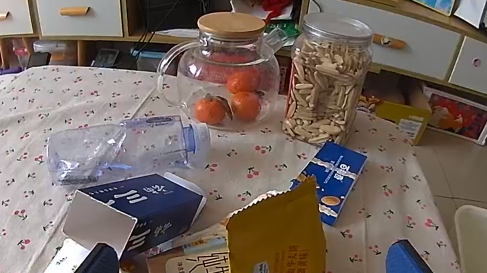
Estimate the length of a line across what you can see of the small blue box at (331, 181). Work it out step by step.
Actual span ≈ 5.6 cm
Endpoints: (304, 167), (349, 191)
Span in the image = √((349 − 304)² + (191 − 167)²) = 51 px
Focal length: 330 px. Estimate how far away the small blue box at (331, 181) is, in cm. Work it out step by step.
Distance = focal length × actual span ÷ span in the image = 330 × 5.6 ÷ 51 = 36.2 cm
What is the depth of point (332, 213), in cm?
31.9
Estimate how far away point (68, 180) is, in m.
0.310
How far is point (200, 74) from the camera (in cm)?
39.5
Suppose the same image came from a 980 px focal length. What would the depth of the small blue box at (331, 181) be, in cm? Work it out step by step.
Distance = focal length × actual span ÷ span in the image = 980 × 5.6 ÷ 51 = 107.6 cm
